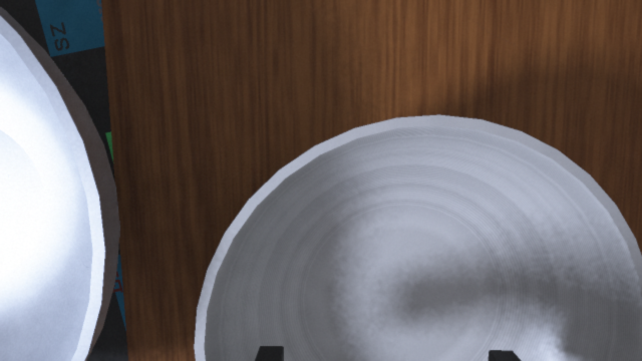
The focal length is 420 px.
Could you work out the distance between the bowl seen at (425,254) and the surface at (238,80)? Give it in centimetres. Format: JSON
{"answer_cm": 9.8}

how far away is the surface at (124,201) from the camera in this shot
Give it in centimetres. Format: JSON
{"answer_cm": 16.2}

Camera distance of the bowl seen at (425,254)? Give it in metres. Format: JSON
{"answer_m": 0.163}

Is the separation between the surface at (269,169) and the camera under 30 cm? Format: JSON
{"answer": true}

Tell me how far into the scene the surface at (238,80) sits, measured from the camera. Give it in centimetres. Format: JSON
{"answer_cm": 15.7}

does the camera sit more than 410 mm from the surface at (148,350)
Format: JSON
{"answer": false}

